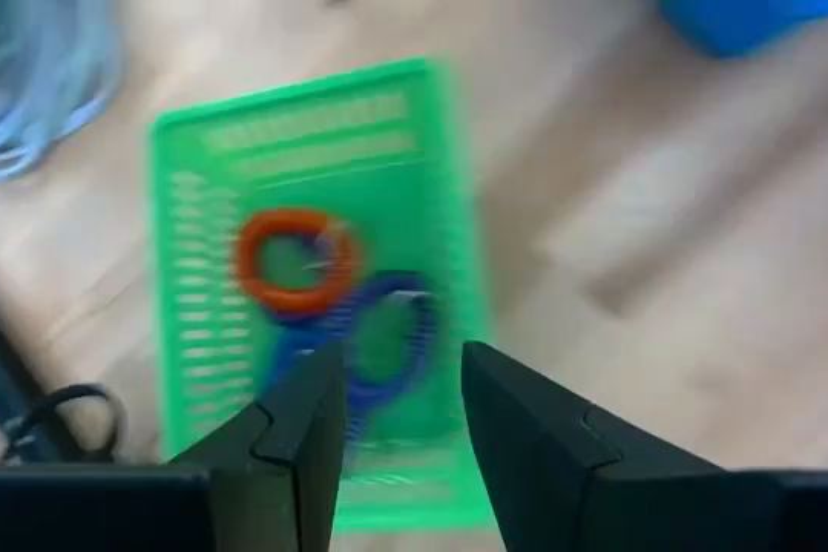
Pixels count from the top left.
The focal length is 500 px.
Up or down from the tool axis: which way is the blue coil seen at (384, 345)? down
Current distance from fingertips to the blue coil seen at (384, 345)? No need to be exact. 104 millimetres
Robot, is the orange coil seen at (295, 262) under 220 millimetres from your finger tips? yes
